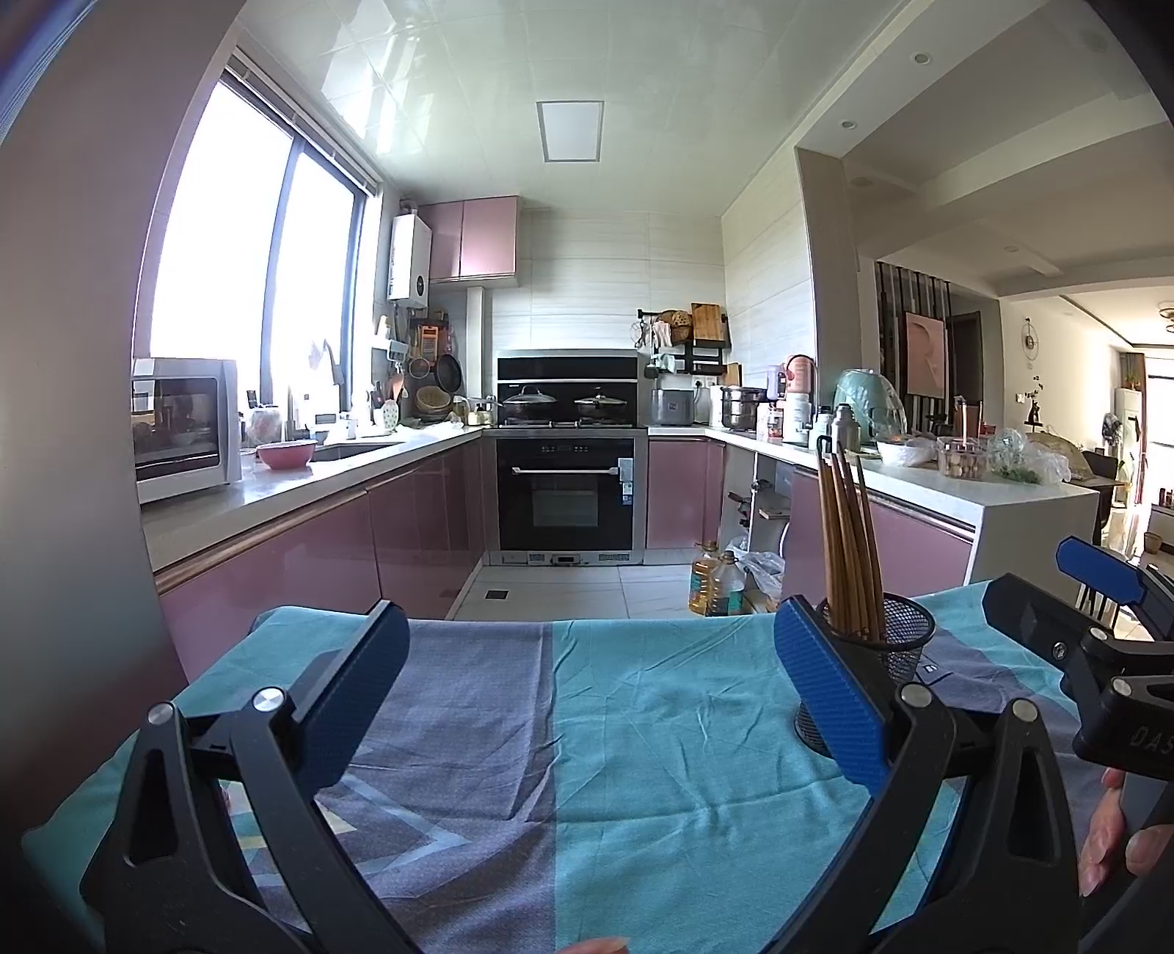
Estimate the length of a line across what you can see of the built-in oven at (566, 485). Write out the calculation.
Real size: about 77.2 cm
Opposite edges: (566, 428), (566, 564)
Size in pixels = 564 - 428 = 136 px
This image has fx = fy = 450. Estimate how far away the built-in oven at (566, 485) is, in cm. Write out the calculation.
Distance from the camera = focal length * real size / size in pixels = 450 * 77.2 / 136 = 255.4 cm
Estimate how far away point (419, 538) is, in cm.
146.6
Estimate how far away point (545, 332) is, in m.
2.875
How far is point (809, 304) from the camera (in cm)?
172.3
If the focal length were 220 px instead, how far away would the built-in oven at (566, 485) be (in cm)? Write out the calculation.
Distance from the camera = focal length * real size / size in pixels = 220 * 77.2 / 136 = 124.9 cm
